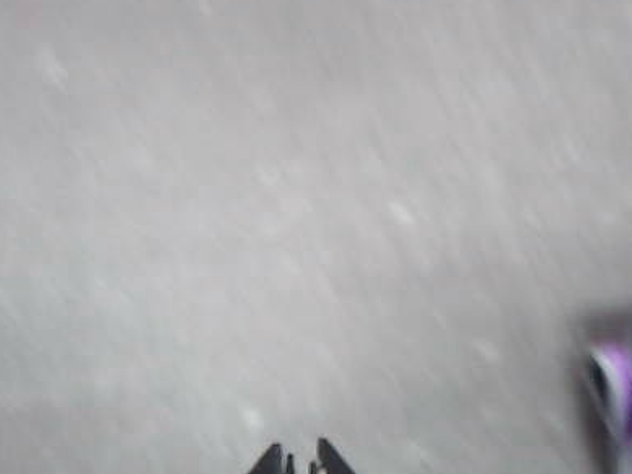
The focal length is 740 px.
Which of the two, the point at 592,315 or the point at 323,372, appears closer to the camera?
the point at 323,372

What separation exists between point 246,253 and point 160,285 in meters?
0.048

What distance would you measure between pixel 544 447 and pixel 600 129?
219 millimetres

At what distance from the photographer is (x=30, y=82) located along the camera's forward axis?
1.398 ft

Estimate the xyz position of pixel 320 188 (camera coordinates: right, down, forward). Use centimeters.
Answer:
(0.2, -2.7, 41.8)

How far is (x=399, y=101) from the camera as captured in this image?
463mm

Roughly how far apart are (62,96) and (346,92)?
16.7cm

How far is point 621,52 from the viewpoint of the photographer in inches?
20.48

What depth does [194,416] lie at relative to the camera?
333mm

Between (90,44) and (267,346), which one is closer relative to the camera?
(267,346)

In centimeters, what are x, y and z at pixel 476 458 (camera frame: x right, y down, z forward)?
(7.6, 10.4, 34.4)

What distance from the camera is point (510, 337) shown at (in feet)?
1.259

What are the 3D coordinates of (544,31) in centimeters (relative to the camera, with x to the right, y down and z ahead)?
(15.5, -13.9, 52.0)

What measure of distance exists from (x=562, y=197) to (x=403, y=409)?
172 mm

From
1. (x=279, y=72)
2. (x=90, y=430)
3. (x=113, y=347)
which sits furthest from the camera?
(x=279, y=72)

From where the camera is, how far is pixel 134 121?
0.423 metres

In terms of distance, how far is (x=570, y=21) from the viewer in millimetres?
530

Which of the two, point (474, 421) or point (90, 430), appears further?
point (474, 421)

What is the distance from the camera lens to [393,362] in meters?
0.365

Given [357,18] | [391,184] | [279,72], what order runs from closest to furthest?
[391,184] → [279,72] → [357,18]

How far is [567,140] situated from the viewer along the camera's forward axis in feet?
1.533

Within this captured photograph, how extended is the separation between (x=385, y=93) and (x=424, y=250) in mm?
114
